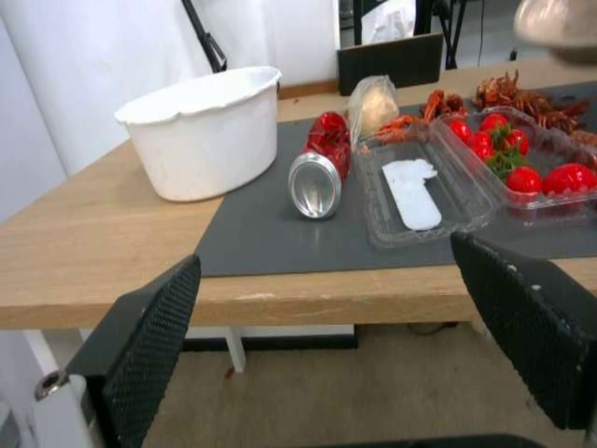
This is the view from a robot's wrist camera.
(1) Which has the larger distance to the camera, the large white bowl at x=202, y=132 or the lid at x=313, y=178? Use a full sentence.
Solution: From the camera's viewpoint, the farther of the large white bowl at x=202, y=132 and the lid at x=313, y=178 is the large white bowl.
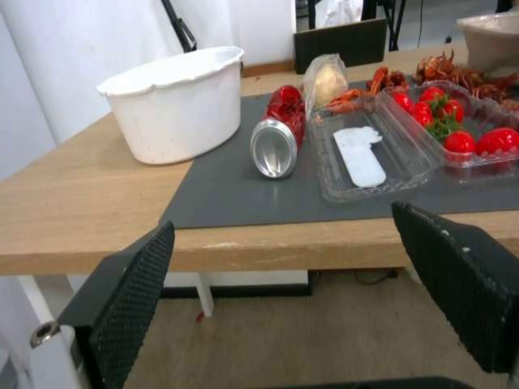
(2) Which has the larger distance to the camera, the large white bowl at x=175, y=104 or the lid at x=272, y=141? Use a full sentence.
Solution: From the camera's viewpoint, the farther of the large white bowl at x=175, y=104 and the lid at x=272, y=141 is the large white bowl.
